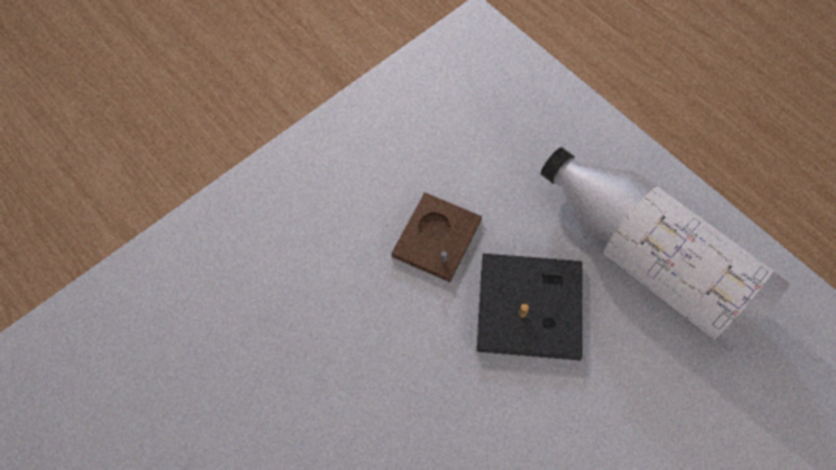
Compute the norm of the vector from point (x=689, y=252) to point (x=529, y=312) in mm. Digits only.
132
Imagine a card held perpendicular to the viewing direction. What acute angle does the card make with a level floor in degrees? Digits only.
26
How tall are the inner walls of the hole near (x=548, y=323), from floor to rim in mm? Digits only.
4
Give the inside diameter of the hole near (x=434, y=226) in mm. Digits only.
28
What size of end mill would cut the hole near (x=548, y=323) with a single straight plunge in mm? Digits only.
11
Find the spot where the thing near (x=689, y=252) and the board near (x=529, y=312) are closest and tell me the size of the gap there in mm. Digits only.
16
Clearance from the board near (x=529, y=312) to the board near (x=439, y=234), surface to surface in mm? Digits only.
15
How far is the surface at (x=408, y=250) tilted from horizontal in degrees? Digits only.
0
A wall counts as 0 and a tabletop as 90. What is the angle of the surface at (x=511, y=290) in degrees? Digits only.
90
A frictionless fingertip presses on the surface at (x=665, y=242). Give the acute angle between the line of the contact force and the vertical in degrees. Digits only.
25
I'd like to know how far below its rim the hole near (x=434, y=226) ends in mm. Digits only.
5
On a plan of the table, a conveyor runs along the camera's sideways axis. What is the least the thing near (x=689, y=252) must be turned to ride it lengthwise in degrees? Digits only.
43
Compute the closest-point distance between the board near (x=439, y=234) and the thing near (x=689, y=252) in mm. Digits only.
61
